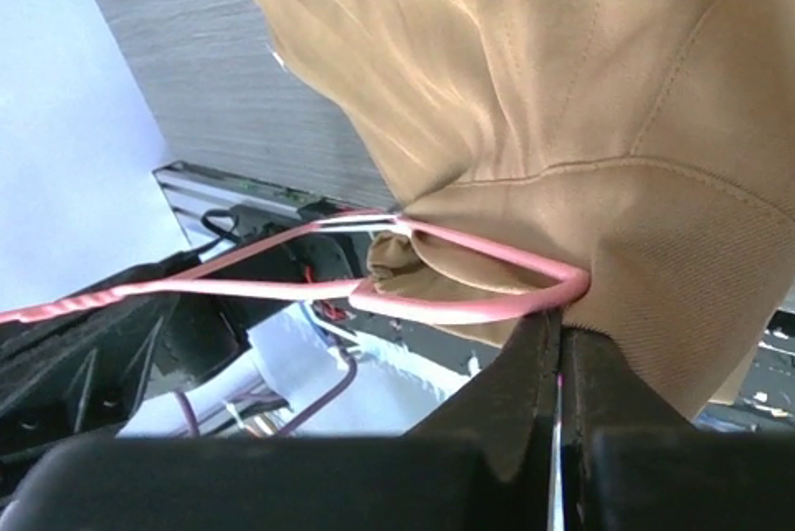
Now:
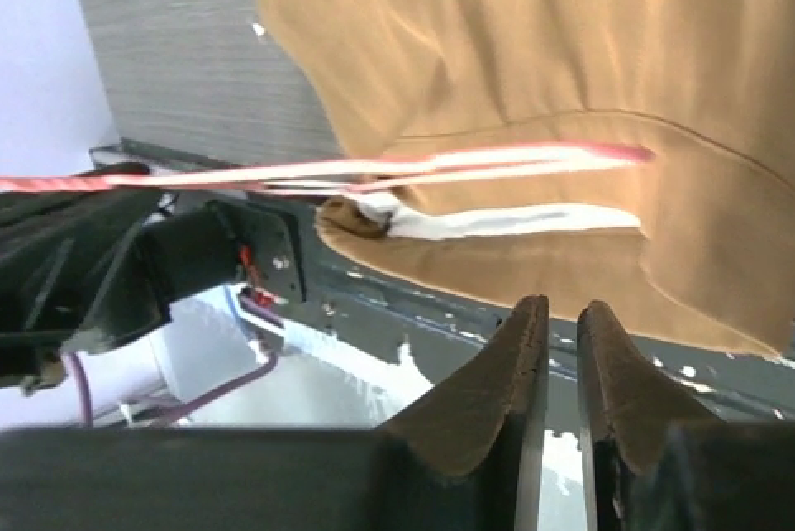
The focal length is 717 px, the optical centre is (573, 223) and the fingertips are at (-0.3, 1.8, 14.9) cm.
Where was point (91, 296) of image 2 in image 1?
[135, 384]
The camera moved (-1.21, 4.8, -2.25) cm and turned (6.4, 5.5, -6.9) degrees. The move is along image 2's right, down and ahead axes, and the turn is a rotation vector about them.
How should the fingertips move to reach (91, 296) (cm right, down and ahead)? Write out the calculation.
Same point in image 1: (135, 384)
Lens distortion: small
With the camera's turn undone = (135, 384) rotated by (-6.4, -5.5, 6.9) degrees = (-4, 421)
Shift in y = 421 - 296 = 125 px
Pixels from centre = 421 - 223 = 198 px
Depth = (focal length * move down - pixels from centre * move ahead) / shift = (717 * 4.8 - 198 * (-2.25)) / 125 = (3441.6 - (-445.5)) / 125 = 3887.1 / 125 = 31.1 cm
Right of the camera ~ -21.1 cm
Down from the camera ~ 3.2 cm
Offset = (right, down, depth) - fingertips = (-21.1, 3.2, 31.1) - (-0.3, 1.8, 14.9) = (-20.8, 1.4, 16.2) cm
Between the fingers? no
